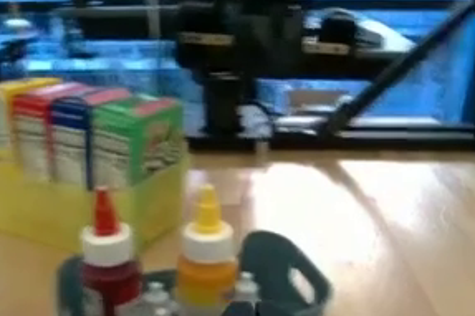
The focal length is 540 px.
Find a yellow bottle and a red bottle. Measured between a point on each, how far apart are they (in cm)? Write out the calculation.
Yellow bottle: pixel (207, 267), depth: about 29.2 cm
Red bottle: pixel (113, 283), depth: about 29.0 cm
Difference in the image plane: about 5.2 cm
Depth difference = 29.2 - 29.0 = 0.2 cm
Straight-line distance = sqrt(difference in the image plane^2 + depth difference^2) = sqrt(5.2^2 + 0.2^2) = 5.2 cm
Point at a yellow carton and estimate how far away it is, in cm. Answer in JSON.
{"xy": [38, 210], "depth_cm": 48.1}
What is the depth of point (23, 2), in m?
3.01
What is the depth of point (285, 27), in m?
0.51
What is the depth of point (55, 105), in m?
0.45
